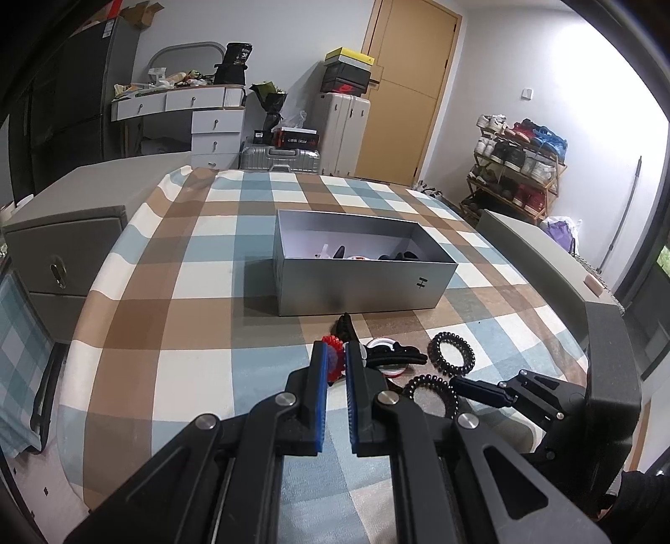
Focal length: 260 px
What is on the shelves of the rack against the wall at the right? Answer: Several pairs of shoes are on the rack's shelves.
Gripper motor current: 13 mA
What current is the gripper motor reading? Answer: 13 mA
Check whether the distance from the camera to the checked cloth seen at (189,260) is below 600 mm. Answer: yes
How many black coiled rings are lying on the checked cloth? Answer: There are two black coiled rings on the cloth.
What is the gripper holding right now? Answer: Nothing, it is empty
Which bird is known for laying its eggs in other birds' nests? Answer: The cuckoo
